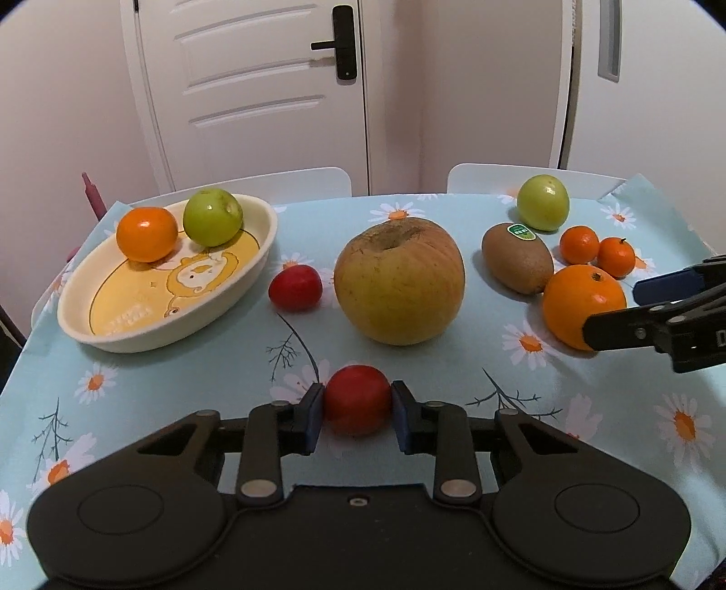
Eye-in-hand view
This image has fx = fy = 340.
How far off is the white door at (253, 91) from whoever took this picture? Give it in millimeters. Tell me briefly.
I'd estimate 920mm.
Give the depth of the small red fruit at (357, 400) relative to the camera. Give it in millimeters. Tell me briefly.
Roughly 136mm from the viewpoint.
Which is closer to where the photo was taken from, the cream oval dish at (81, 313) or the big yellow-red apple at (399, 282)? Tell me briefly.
The nearer one is the big yellow-red apple.
